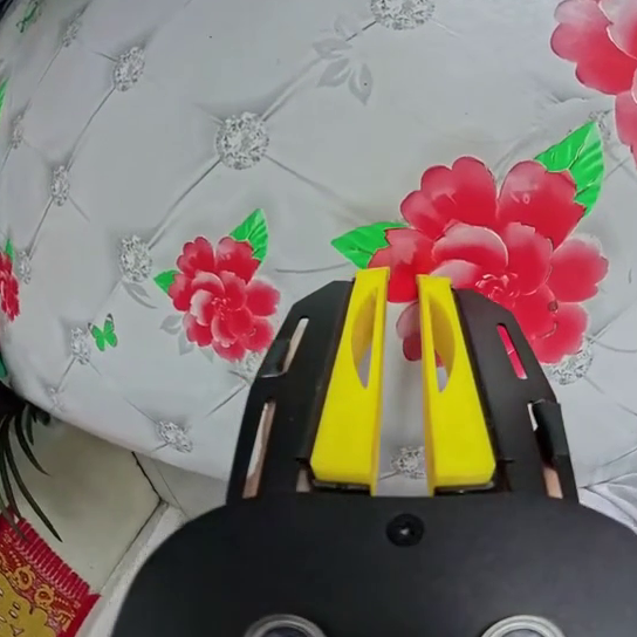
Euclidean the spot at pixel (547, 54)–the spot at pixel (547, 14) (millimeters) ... 27
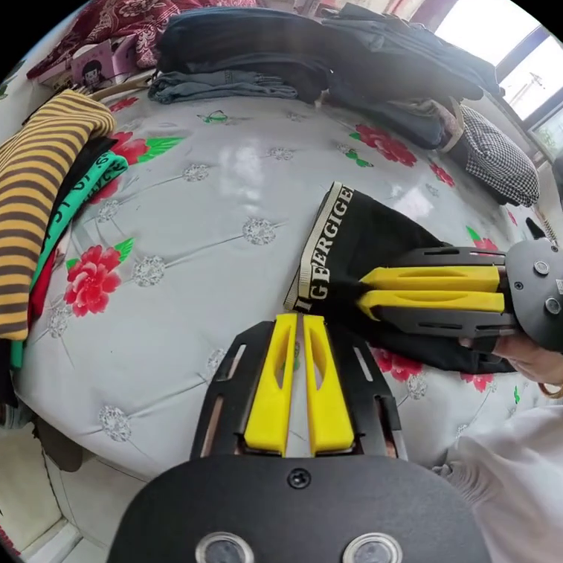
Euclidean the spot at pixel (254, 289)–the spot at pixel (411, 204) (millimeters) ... 269
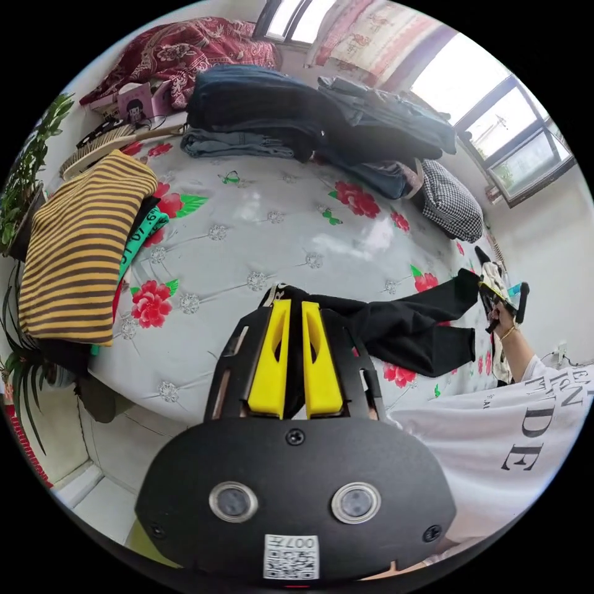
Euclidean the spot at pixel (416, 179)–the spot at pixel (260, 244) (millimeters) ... 474
